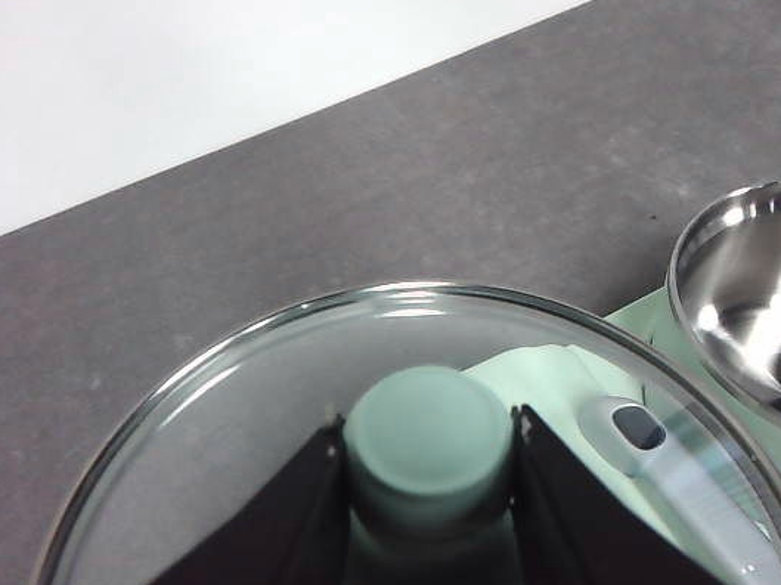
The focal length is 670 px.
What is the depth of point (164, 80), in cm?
57.0
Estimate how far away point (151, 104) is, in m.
0.578
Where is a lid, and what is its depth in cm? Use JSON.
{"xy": [214, 433], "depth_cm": 16.5}
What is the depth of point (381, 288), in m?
0.192
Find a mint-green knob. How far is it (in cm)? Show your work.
Pixel: (427, 435)
Endpoints: (428, 367), (428, 538)
Size in pixels = 538 − 367 = 171 px
True size ≈ 2.9 cm
Depth = focal length × true size ÷ size in pixels = 670 × 2.9 ÷ 171 = 11.4 cm
